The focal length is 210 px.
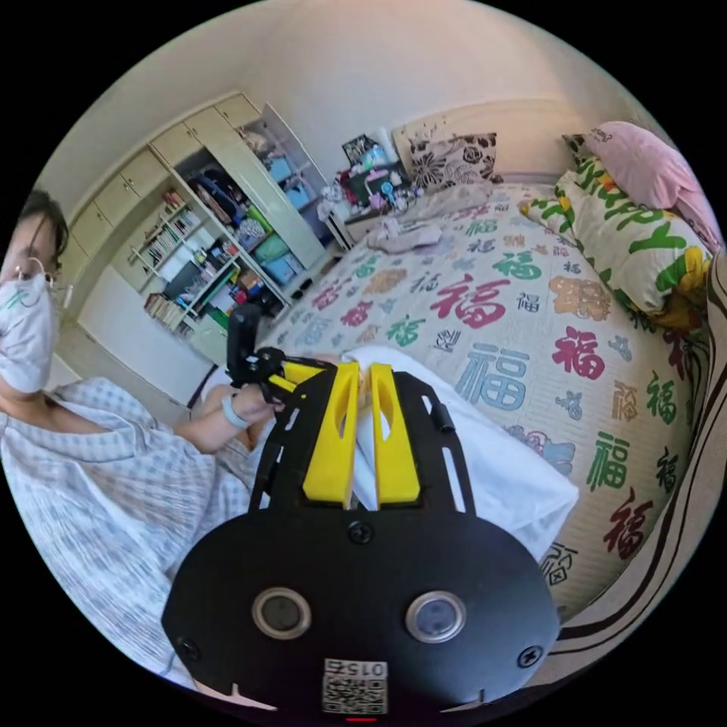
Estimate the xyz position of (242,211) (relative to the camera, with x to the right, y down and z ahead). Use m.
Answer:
(-1.515, -1.948, 1.957)

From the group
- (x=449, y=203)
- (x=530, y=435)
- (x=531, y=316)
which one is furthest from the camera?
(x=449, y=203)

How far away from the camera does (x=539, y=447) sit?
11.63 inches

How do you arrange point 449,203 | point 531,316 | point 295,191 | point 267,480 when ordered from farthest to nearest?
point 295,191
point 449,203
point 531,316
point 267,480

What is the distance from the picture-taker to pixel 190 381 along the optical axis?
8.486 ft

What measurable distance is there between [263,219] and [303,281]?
99.3cm

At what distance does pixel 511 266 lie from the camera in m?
0.567

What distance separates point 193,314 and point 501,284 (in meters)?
2.896

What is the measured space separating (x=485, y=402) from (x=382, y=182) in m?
1.957

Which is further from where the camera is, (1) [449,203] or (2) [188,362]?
(2) [188,362]

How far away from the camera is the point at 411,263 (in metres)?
0.862

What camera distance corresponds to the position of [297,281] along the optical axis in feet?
8.797

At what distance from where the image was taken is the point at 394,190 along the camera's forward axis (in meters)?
1.475

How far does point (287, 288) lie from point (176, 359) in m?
1.935

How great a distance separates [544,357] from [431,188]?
61.03 inches

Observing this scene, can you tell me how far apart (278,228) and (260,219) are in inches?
10.39

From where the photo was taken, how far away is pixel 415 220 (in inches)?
45.36

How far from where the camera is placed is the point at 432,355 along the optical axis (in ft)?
1.758

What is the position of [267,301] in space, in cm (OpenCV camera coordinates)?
(-124.3, -86.5, 248.9)

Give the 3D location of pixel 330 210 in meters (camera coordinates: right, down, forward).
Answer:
(-0.351, -1.633, 1.838)

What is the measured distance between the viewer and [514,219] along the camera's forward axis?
70.2cm

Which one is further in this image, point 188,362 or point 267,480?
point 188,362
